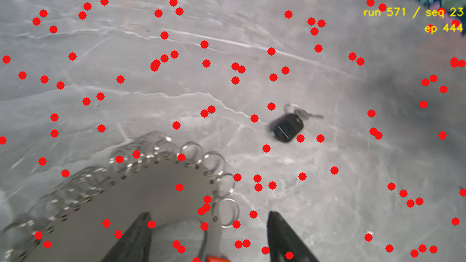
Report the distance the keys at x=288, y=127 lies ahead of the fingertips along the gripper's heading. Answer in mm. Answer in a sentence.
The gripper's remaining advance to be level with the keys at x=288, y=127 is 117 mm.
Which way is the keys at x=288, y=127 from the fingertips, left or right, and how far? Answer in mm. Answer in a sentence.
Measured left/right from the fingertips, the keys at x=288, y=127 sits 86 mm right.
